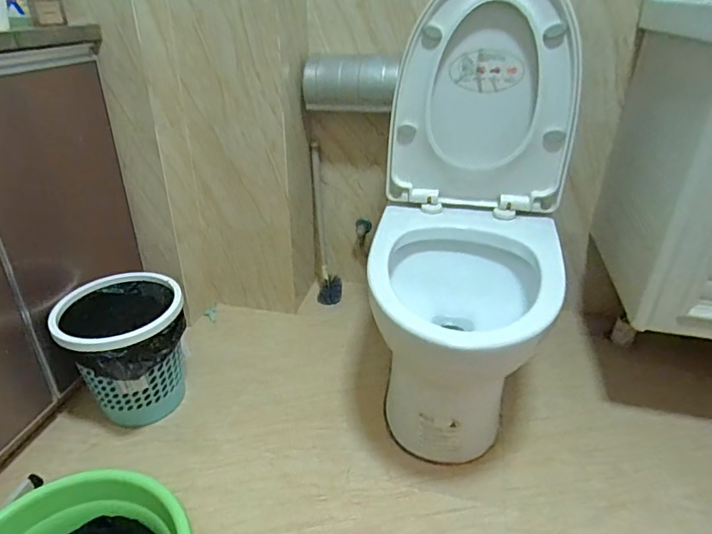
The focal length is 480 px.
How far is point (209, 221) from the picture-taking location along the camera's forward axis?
1.301 meters

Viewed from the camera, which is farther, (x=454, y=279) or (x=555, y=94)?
(x=454, y=279)

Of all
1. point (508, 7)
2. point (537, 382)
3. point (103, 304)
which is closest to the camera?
point (508, 7)

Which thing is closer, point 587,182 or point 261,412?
point 261,412

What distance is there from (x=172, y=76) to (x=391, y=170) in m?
0.571

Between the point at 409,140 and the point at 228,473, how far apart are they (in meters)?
0.781

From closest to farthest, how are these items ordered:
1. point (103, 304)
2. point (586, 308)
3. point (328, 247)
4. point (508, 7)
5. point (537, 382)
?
point (508, 7), point (103, 304), point (537, 382), point (586, 308), point (328, 247)

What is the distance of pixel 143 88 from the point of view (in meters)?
1.030

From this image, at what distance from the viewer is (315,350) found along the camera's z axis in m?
1.277

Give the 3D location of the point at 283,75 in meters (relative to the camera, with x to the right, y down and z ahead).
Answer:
(-0.170, -0.445, 1.105)

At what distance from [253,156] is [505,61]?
607mm

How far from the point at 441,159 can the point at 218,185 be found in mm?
584

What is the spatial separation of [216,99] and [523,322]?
85.6 centimetres

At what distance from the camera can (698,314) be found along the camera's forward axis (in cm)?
91.3

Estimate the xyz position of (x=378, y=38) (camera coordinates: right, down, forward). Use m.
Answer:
(0.051, -0.559, 1.182)

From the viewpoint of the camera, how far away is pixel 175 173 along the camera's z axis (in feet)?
3.949

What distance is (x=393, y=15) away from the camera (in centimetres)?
114.8

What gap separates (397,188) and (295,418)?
56.2 cm

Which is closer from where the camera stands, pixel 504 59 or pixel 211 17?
pixel 504 59

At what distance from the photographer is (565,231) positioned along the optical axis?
135.4 cm

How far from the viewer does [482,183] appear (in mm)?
1056

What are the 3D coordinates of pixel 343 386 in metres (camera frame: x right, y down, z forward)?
(-0.031, 0.276, 1.112)

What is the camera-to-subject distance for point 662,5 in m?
0.921
